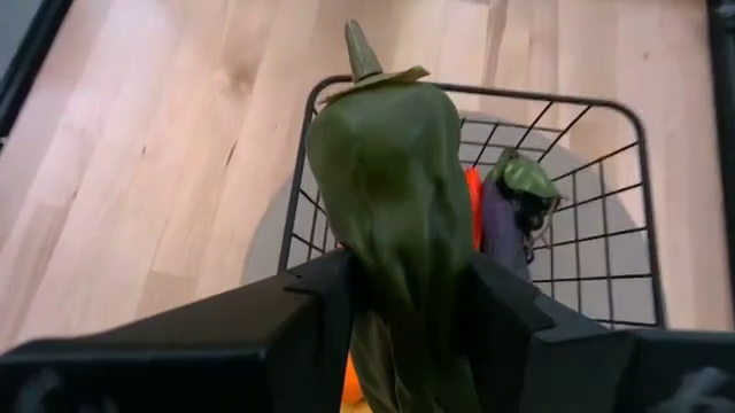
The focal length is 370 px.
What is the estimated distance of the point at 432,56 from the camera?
1.301ft

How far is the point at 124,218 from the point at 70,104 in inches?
5.82

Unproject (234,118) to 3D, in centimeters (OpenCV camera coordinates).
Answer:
(-13.6, -9.1, 38.1)

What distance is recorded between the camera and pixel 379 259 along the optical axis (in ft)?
0.286

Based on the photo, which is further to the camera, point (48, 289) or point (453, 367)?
point (48, 289)

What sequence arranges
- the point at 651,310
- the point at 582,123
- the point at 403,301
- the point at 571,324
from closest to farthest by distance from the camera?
the point at 571,324 → the point at 403,301 → the point at 651,310 → the point at 582,123

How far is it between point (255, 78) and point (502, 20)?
0.911 feet

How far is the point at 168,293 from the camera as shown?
0.334 metres

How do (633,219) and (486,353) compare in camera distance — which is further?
(633,219)

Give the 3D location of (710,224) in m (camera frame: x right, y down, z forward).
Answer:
(0.318, 0.016, 0.341)

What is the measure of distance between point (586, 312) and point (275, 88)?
0.365 meters

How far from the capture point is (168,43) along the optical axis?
40.7 cm

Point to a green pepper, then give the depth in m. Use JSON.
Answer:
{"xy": [385, 172], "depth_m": 0.084}

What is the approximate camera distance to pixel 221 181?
36.2 cm

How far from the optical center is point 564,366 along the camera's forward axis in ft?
0.159

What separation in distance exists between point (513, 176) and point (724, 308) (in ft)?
0.763

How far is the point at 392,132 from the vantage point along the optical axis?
0.083 metres

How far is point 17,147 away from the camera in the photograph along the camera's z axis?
0.375 m
